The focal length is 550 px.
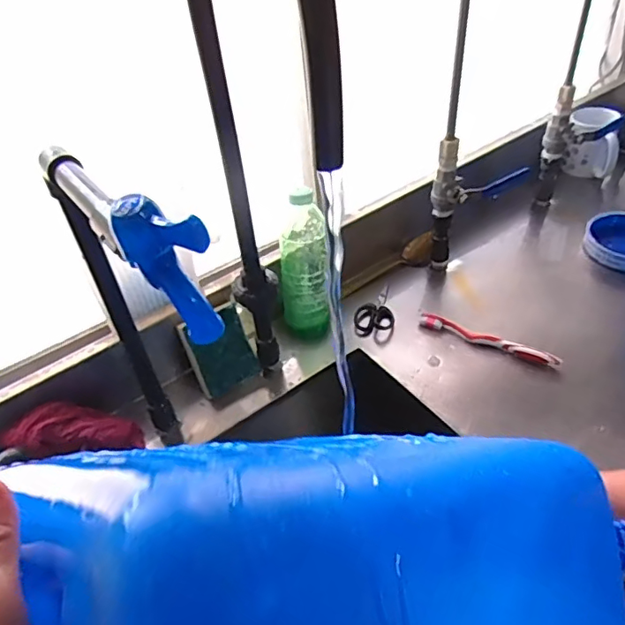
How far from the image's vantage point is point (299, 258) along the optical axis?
68.7 cm

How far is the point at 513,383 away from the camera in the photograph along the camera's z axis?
2.216 ft

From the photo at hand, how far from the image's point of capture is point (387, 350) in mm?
731

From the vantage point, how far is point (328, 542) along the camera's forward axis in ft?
0.711

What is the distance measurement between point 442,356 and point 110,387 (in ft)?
1.379

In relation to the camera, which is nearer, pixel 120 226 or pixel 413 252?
pixel 120 226

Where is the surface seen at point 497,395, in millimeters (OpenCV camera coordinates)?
(224, 101, 663)

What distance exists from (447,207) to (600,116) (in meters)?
0.410

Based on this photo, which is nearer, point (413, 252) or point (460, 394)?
point (460, 394)

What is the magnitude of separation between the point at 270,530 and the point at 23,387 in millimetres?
503

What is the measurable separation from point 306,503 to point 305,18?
24.0 cm

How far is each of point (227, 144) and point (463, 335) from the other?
15.79 inches

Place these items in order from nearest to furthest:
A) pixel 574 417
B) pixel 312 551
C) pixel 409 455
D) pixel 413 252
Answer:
pixel 312 551 → pixel 409 455 → pixel 574 417 → pixel 413 252

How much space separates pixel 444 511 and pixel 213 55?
0.389 m

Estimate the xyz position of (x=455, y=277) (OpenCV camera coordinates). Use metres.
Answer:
(0.215, -0.052, 0.822)

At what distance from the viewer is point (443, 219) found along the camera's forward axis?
77.4 centimetres

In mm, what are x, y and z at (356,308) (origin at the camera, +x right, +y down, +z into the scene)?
(63, -6, 788)

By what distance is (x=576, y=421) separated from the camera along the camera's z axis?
63.0cm

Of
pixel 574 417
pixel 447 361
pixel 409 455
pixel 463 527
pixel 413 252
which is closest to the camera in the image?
pixel 463 527

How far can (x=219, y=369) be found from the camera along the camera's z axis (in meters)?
0.681

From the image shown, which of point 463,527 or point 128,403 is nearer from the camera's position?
point 463,527

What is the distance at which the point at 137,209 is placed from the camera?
28.1cm

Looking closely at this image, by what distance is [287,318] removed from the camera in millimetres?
745
